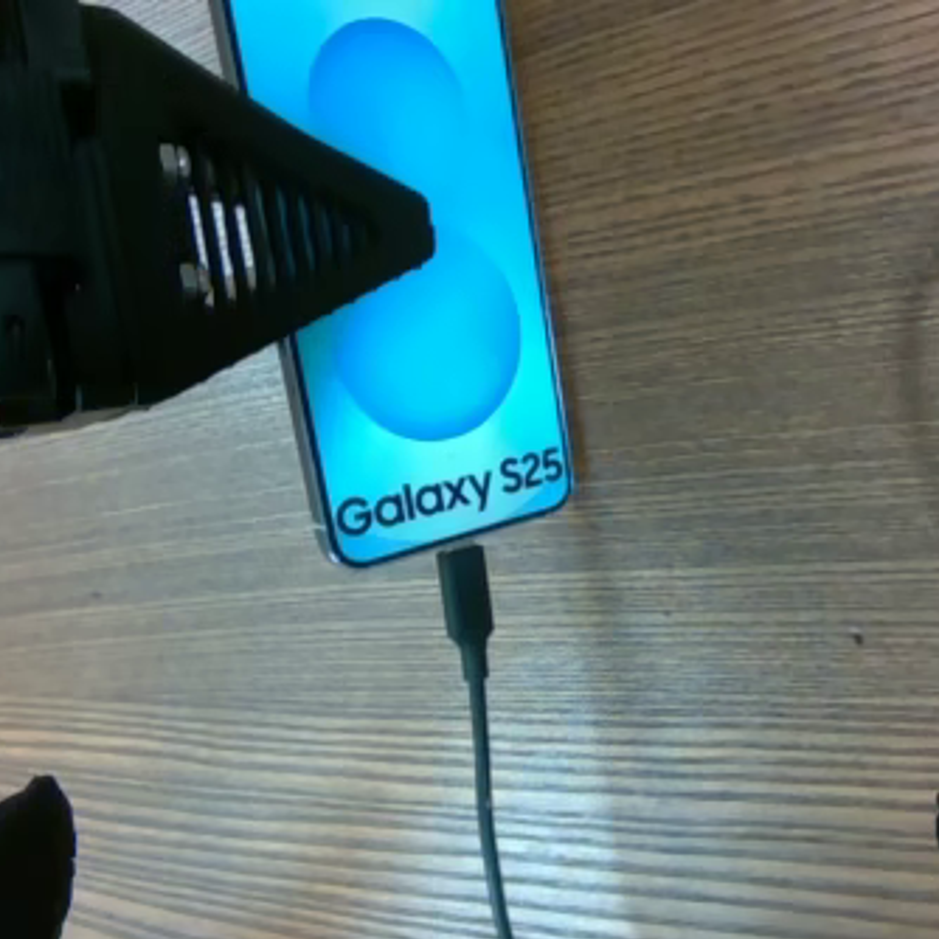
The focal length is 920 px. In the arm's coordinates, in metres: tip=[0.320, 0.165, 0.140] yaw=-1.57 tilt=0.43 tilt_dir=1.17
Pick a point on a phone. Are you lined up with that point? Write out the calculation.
Phone: pixel (425, 369)
Going straight down, the gripper lands at: (749, 498)
Offset right in the picture ≈ -0.071 m
Offset up in the picture ≈ 0.033 m
Picture right, in the arm's axes = (cos(yaw), sin(yaw)) = (cos(-1.57), sin(-1.57)) = (0.001, -1.000)
Picture up, in the arm's axes = (-sin(yaw), cos(yaw)) = (1.000, 0.001)
Move = offset right × picture right + offset up × picture up = -0.071 × (0.001, -1.000) + 0.033 × (1.000, 0.001) = (0.033, 0.071) m
New position = tip + move = (0.320, 0.165) + (0.033, 0.071) = (0.353, 0.236) m
Length of the move = √(0.033² + 0.071²) = 0.078 m
Lined up (within 0.02 m)? 0.078 ≥ 0.02, so no
